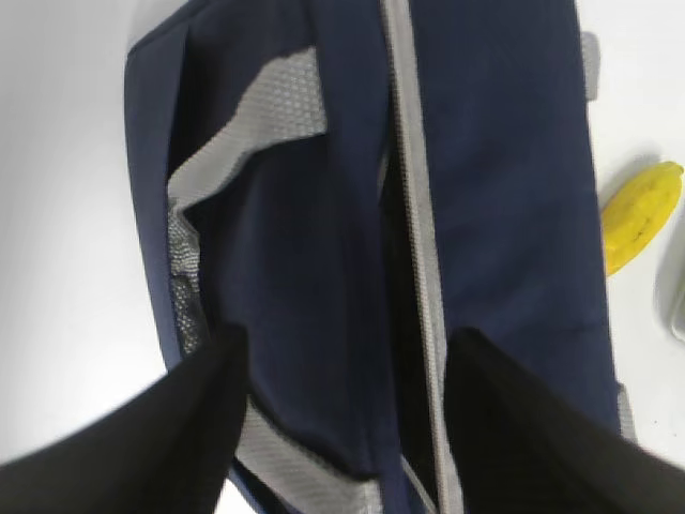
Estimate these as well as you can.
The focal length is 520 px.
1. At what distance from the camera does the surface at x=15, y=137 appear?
The surface at x=15, y=137 sits about 31.1 cm away.
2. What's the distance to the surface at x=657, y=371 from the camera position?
44.7 cm.
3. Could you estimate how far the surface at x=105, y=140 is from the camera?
Around 32.5 cm.
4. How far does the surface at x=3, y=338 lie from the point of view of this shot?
Around 31.5 cm.
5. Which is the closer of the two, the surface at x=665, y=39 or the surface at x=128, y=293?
The surface at x=128, y=293 is the nearer one.
